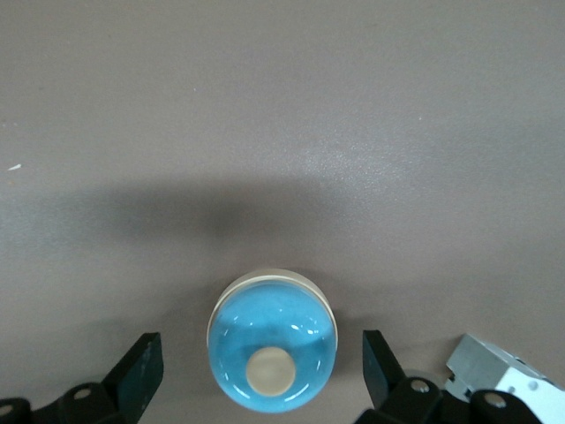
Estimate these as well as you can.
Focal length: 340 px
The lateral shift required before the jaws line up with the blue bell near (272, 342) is 0.2 inches right.
